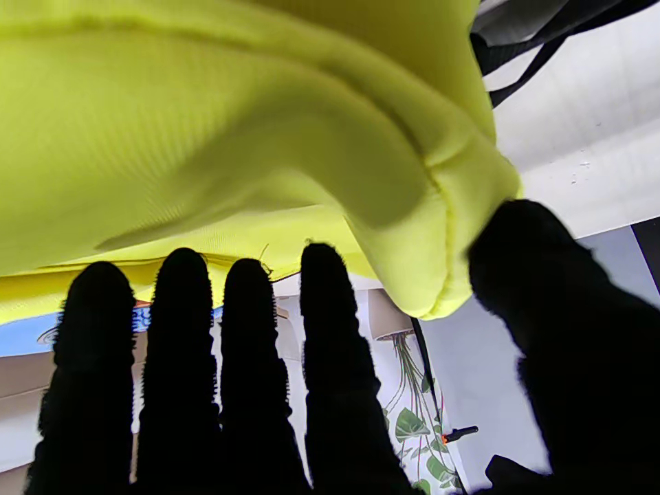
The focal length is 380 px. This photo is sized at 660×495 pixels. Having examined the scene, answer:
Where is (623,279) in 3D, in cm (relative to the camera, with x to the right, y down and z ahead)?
(65.1, 7.1, 91.3)

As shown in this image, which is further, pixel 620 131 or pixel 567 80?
pixel 620 131

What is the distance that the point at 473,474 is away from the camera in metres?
0.99

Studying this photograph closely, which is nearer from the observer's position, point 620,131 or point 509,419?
point 620,131

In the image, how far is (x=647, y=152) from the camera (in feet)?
1.08

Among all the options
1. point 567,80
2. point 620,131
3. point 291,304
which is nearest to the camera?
point 567,80

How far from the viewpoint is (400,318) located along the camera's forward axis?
3.478ft

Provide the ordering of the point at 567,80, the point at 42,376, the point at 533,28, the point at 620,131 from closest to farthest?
the point at 533,28 < the point at 567,80 < the point at 620,131 < the point at 42,376

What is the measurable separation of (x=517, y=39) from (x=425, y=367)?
3.274 ft

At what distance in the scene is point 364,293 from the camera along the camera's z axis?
1.03 metres

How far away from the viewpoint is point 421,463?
93.6 centimetres

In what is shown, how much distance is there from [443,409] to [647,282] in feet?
1.76

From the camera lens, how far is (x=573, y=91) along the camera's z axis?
19.7cm

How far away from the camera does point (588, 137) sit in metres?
0.27

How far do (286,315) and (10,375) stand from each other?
1.653 feet

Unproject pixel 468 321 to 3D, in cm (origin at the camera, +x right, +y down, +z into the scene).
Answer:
(37.0, 20.0, 106.7)

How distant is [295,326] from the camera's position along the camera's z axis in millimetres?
828

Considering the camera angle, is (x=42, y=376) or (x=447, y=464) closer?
(x=42, y=376)

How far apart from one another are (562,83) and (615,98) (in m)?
0.06

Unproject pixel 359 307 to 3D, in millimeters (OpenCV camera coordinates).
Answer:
(73, 158, 1009)

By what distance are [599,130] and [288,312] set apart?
0.67 meters

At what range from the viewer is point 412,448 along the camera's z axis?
0.94m

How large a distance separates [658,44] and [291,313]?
73.5 cm
